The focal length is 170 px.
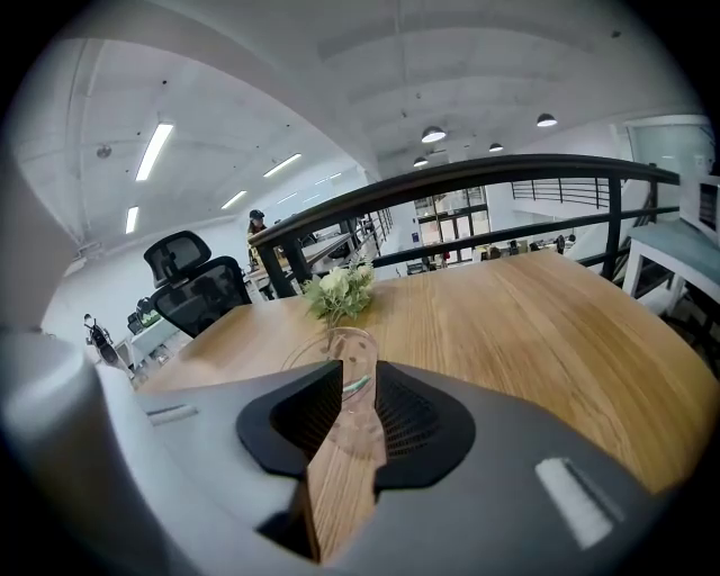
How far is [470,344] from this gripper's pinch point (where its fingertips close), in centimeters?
18.1

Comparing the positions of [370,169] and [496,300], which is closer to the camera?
[496,300]

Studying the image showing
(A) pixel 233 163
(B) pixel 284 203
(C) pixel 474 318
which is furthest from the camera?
(B) pixel 284 203

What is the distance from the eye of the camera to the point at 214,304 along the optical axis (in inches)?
28.15

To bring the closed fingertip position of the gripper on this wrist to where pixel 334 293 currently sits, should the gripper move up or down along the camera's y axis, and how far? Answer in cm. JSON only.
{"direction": "up", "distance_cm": 3.1}

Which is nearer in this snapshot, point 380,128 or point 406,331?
point 406,331

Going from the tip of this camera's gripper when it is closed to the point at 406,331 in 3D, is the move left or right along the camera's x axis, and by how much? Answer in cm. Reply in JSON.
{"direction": "right", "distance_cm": 8.3}

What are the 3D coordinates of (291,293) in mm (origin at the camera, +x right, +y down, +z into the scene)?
(-327, 50, 785)

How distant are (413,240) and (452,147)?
3985 millimetres

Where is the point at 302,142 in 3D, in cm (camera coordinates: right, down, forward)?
(-174.4, -423.1, 411.5)

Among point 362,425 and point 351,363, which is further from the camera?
point 351,363

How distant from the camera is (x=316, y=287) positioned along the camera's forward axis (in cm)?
39.4

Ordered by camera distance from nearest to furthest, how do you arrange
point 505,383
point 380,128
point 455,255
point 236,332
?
point 505,383
point 236,332
point 380,128
point 455,255

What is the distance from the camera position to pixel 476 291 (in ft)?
0.973

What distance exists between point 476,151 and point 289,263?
7.488 m

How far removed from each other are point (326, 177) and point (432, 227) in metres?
5.208

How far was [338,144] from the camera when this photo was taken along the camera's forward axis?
2.330m

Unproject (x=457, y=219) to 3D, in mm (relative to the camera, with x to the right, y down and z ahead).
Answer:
(4599, -2971, 7145)

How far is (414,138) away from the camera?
4783 millimetres

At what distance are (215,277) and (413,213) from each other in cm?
724.9

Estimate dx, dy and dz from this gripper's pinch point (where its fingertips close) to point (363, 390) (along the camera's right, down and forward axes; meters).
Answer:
(0.012, 0.079, 0.080)

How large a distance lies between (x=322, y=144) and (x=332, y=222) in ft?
17.935

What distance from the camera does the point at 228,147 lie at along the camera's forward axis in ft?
9.498

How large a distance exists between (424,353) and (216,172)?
6404 mm

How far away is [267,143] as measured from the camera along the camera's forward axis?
3556 millimetres

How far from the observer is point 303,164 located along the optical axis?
15.079 ft

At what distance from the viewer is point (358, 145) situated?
323.9 cm
